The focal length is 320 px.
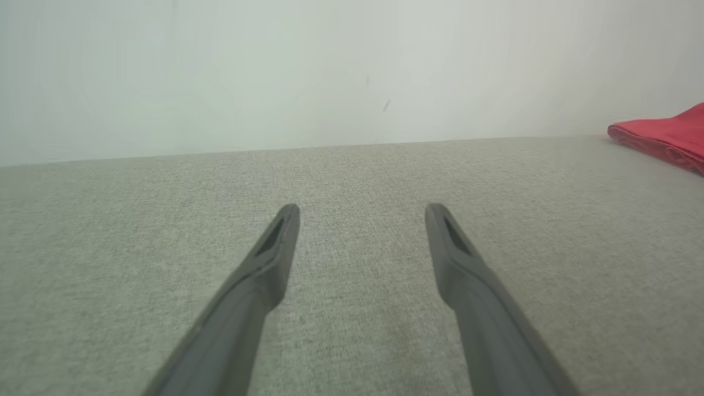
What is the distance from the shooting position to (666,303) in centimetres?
14.0

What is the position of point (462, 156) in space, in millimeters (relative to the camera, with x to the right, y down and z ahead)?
(106, -40, 298)

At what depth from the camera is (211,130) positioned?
0.44m

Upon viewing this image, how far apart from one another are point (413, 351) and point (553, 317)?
67mm

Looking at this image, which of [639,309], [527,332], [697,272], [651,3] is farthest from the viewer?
[651,3]

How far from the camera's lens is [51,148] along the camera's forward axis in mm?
393

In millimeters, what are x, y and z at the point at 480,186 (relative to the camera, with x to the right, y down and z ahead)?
(98, -9, 234)

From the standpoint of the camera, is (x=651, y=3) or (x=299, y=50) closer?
(x=299, y=50)

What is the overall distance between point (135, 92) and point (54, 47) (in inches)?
3.64

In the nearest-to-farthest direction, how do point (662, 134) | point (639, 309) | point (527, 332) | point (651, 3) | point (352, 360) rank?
1. point (527, 332)
2. point (352, 360)
3. point (639, 309)
4. point (662, 134)
5. point (651, 3)

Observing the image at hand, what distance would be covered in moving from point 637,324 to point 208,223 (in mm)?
220

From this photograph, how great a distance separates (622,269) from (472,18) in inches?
16.88

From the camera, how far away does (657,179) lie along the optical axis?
0.871 ft

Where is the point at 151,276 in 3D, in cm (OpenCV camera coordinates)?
(-9.2, 3.6, 14.2)

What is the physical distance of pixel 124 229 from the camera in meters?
0.17

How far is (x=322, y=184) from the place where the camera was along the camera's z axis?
8.92 inches

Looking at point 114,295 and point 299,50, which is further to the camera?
point 299,50

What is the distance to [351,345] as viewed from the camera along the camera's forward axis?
0.12 meters

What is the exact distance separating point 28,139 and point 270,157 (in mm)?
360

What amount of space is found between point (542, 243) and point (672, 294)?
64mm

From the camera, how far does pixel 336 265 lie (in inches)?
6.01

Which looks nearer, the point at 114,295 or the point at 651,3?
the point at 114,295

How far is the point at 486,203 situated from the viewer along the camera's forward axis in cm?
21.2
